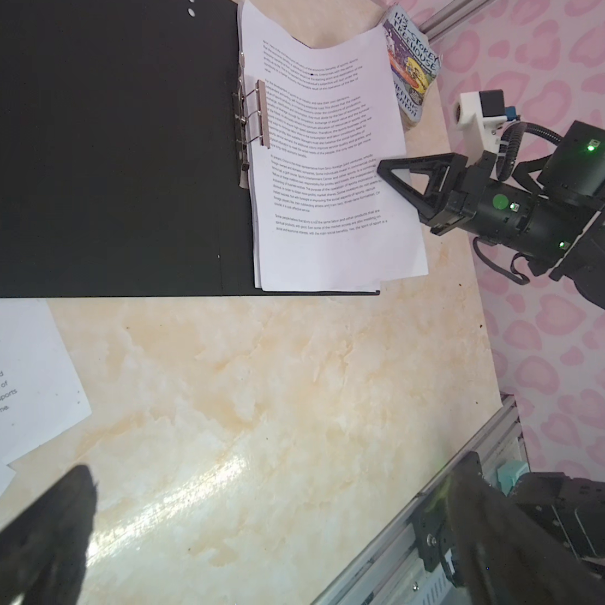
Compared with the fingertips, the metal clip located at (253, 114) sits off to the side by 0.01 m left.
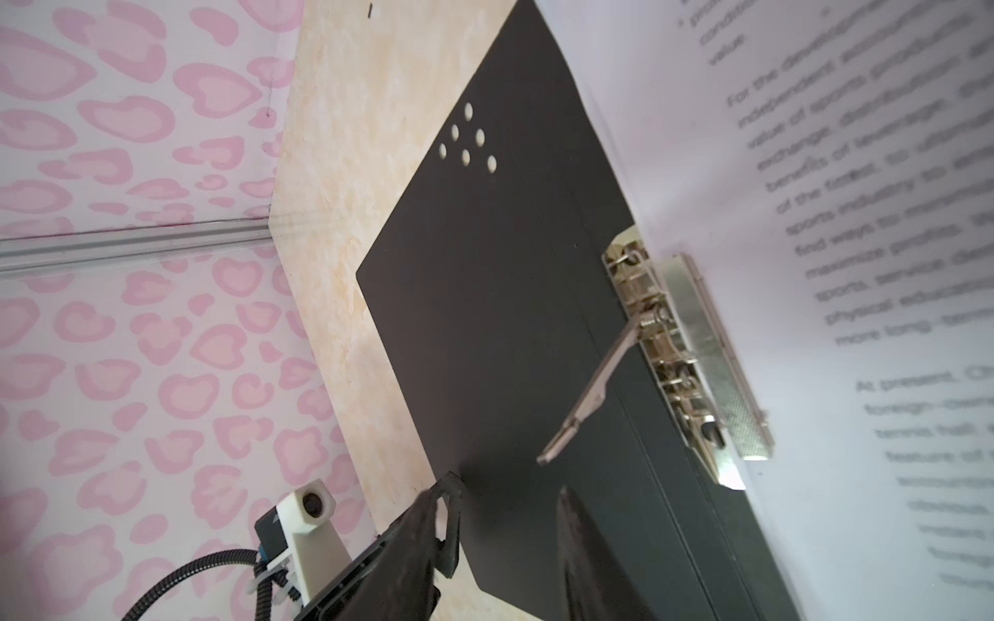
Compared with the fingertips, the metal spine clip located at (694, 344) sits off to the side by 0.08 m right.
